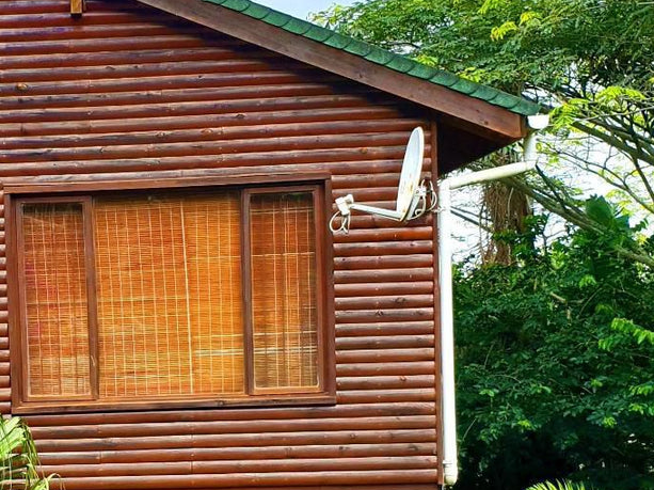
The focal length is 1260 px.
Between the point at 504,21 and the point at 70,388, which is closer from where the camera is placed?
the point at 70,388

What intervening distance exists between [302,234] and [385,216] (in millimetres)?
614

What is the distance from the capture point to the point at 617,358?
50.1ft

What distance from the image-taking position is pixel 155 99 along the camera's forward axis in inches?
353

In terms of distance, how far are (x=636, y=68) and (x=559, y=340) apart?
4.24 m

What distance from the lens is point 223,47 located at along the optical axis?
905 cm

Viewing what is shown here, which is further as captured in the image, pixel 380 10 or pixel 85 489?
pixel 380 10

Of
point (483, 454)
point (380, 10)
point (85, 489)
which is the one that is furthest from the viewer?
point (380, 10)

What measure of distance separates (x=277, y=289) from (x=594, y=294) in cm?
805

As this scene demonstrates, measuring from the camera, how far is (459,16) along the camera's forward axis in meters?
19.4

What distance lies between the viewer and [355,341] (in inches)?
347

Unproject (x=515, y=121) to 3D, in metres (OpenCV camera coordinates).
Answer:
(1.28, -0.84, 8.99)

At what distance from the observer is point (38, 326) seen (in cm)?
878

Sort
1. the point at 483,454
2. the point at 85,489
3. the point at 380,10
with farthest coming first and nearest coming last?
the point at 380,10 → the point at 483,454 → the point at 85,489

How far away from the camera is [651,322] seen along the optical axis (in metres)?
15.8

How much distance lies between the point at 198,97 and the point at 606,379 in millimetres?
7781

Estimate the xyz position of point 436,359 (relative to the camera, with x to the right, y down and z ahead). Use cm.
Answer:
(76, 80, 889)

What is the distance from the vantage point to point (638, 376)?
49.2 ft

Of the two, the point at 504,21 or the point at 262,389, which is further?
the point at 504,21

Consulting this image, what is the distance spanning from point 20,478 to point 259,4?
3.66 m

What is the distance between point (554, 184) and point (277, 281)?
10301 mm

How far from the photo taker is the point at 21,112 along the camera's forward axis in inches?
351

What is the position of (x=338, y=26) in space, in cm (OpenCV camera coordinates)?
(16, -359, 2138)
